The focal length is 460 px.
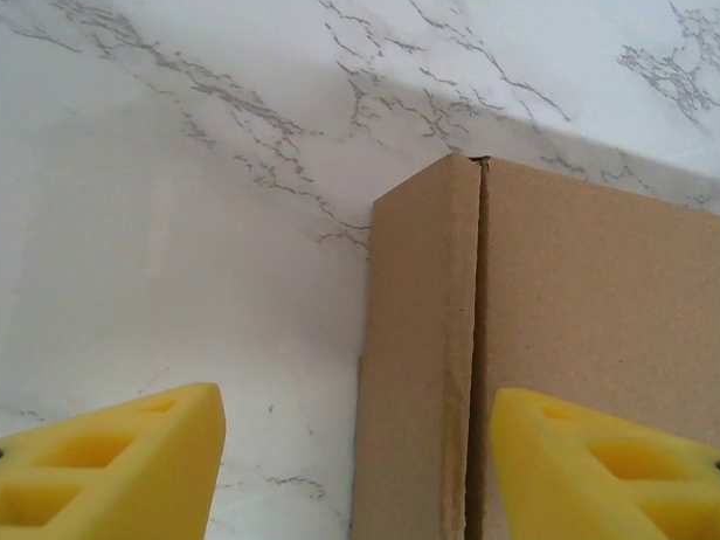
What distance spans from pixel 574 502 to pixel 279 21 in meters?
0.152

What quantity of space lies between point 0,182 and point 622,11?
26.0 centimetres

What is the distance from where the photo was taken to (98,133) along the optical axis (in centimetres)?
12.3

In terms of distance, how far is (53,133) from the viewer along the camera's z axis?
119 mm

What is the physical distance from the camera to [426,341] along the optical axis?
0.114 m

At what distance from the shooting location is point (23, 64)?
0.387 feet

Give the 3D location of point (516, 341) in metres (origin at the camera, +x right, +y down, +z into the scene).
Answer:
(0.037, 0.017, 0.109)

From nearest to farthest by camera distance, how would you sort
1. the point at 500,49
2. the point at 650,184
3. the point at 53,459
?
the point at 53,459 → the point at 500,49 → the point at 650,184

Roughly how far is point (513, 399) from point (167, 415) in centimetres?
6.1

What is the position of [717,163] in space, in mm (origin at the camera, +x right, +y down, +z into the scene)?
(184, -55, 235)

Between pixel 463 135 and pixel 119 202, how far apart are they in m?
0.120

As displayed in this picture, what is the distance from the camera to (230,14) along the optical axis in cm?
14.1

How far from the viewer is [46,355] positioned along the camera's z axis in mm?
114

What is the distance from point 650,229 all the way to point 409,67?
97 millimetres

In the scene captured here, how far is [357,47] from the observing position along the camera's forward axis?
0.518 ft

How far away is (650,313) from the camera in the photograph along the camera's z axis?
0.128 metres

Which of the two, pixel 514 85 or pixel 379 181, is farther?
pixel 514 85

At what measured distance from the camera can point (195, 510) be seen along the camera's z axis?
3.22 inches

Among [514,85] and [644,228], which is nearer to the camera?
[644,228]

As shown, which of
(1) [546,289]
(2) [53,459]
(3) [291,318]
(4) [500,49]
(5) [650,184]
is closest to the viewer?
(2) [53,459]

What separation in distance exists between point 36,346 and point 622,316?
0.502 feet

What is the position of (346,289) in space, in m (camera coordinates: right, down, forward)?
(-0.004, 0.006, 0.148)

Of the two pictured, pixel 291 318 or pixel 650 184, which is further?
pixel 650 184
